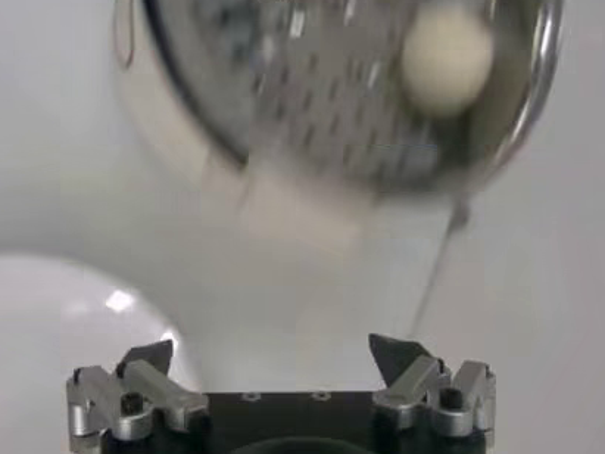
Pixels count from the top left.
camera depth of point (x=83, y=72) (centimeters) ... 40
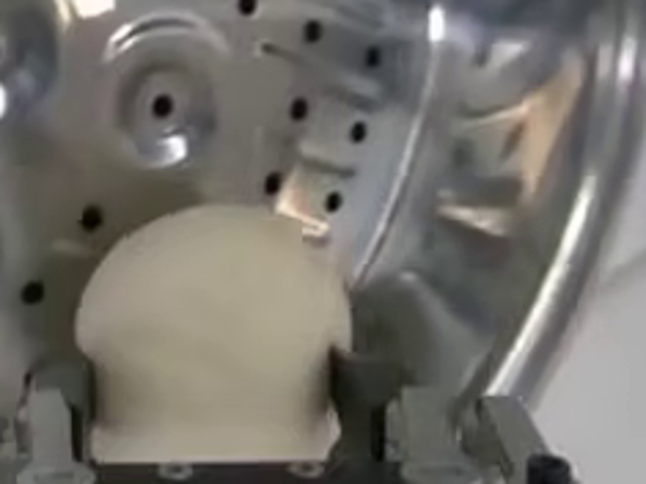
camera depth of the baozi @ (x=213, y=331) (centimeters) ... 22
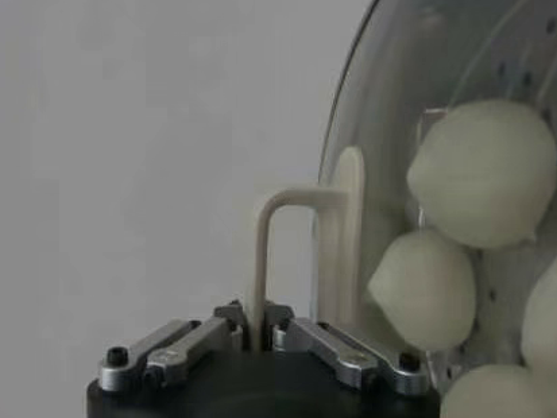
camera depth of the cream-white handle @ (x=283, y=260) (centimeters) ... 53
